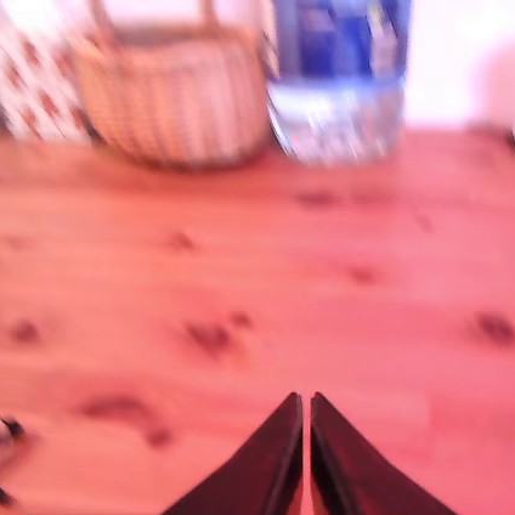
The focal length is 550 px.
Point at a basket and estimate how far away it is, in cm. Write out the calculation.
Position in the image: (174, 96)
Edges: (79, 84), (265, 84)
Span in pixels = 265 - 79 = 186 px
Actual span ≈ 19.7 cm
Depth = focal length * actual span / span in pixels = 550 * 19.7 / 186 = 58.3 cm
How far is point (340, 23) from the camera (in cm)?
51.3
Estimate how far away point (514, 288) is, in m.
0.413
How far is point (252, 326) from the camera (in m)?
0.385
